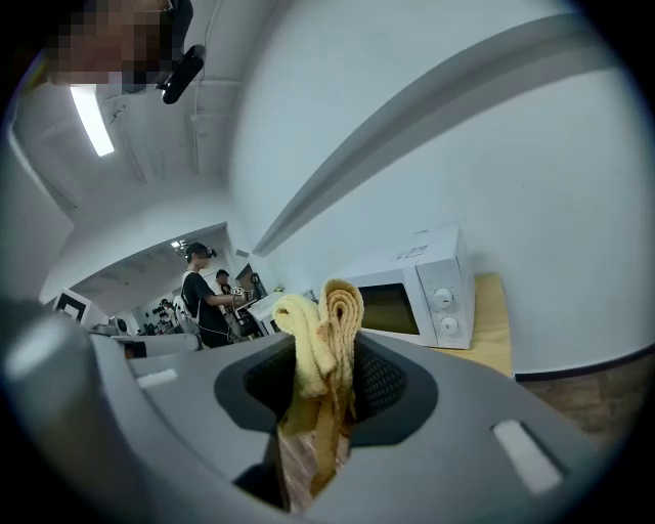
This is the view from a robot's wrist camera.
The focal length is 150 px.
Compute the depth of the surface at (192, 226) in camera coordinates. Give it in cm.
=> 185.1
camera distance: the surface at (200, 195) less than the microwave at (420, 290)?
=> No
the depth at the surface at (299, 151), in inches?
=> 31.4
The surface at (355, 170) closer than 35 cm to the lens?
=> No
